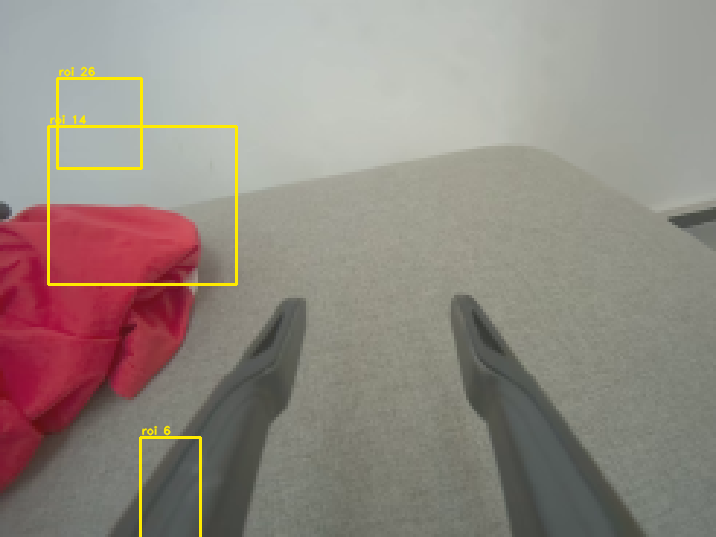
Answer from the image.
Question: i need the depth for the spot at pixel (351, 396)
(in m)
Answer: 0.197 meters.

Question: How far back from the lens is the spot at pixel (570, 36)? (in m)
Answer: 0.553 meters.

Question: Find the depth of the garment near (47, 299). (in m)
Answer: 0.211 meters.

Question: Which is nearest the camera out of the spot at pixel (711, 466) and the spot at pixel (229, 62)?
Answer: The spot at pixel (711, 466).

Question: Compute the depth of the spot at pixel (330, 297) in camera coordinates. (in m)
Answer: 0.261 meters.

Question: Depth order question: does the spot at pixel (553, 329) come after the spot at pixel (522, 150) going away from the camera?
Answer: No.

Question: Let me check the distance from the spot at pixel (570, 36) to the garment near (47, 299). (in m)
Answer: 0.715 meters.

